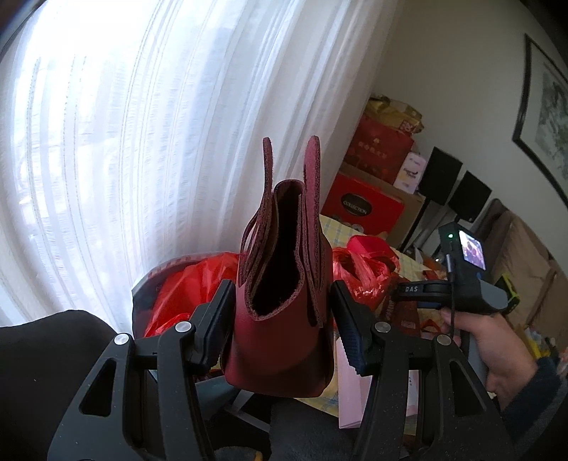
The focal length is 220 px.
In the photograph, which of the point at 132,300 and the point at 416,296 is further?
the point at 132,300

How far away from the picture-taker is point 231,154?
401mm

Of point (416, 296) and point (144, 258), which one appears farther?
point (144, 258)

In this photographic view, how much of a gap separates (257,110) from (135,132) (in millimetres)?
225

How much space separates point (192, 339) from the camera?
73mm

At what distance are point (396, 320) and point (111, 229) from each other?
1.346 ft

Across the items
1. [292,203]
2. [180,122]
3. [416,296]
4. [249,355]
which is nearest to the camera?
[249,355]

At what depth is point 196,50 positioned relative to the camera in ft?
0.738

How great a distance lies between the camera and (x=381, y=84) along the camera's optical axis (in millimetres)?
838

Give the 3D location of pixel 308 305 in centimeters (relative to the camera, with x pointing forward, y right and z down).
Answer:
(8.9, 1.1, 3.2)

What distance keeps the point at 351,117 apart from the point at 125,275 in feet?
2.105

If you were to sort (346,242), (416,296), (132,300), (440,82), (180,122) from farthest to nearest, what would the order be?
(440,82) → (346,242) → (132,300) → (180,122) → (416,296)

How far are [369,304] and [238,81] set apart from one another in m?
0.387

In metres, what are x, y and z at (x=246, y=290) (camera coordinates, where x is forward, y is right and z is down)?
(0.093, -0.016, 0.027)

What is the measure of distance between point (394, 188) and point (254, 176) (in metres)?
0.573

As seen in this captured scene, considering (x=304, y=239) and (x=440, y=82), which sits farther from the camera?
(x=440, y=82)

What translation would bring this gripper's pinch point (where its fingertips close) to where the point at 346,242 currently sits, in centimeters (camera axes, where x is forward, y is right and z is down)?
(33.1, 14.0, -0.6)

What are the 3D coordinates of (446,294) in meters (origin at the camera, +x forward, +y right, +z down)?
(0.178, 0.175, 0.071)

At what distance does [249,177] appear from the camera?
0.463m

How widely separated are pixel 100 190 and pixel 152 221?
0.149m

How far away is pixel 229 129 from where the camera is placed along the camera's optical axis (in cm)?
36.4

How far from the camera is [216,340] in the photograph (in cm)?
7.9

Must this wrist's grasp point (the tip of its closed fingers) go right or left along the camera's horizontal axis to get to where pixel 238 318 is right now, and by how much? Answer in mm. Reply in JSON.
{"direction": "left", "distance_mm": 20}

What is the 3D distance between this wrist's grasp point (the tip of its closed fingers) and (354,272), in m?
0.144

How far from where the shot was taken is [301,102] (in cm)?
37.6

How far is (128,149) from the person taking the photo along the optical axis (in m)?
0.227

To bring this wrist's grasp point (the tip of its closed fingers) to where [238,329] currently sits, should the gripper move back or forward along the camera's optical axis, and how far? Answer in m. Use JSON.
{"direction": "back", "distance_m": 0.041}
